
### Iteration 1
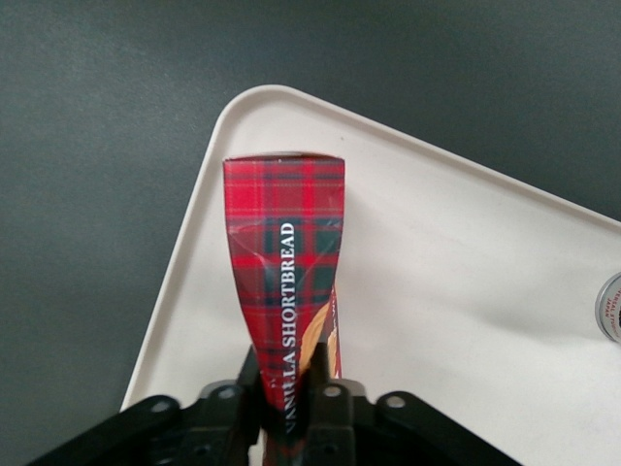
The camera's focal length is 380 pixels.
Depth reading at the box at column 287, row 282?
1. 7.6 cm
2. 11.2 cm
2. 11.2 cm
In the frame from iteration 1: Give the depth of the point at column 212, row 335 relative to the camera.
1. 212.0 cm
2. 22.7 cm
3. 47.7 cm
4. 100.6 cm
2. 22.7 cm
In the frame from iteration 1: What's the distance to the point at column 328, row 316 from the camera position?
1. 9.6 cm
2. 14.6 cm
2. 14.6 cm

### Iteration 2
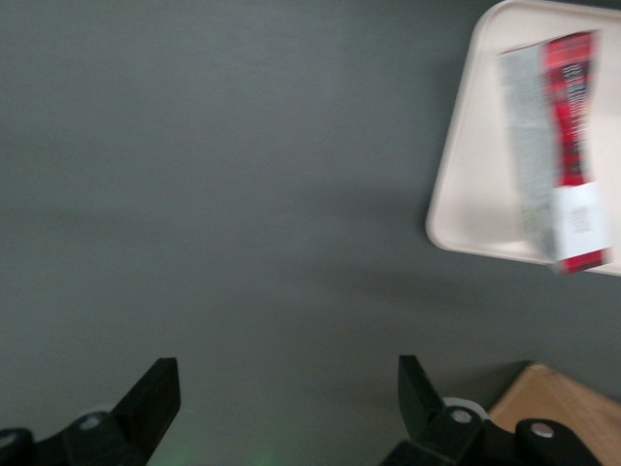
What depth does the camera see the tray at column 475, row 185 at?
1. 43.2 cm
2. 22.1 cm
1. 43.2 cm
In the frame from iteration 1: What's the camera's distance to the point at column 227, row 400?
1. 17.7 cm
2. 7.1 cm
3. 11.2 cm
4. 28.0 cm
3. 11.2 cm
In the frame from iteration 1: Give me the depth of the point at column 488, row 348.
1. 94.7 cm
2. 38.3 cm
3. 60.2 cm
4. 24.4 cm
4. 24.4 cm
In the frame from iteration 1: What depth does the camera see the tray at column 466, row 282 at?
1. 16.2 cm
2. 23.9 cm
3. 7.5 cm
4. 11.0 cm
2. 23.9 cm
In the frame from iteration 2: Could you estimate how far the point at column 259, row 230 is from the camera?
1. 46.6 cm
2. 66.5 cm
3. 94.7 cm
1. 46.6 cm
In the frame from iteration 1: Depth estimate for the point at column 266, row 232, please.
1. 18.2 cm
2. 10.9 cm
2. 10.9 cm
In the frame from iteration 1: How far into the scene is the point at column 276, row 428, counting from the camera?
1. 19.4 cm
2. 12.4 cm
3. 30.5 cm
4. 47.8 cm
2. 12.4 cm
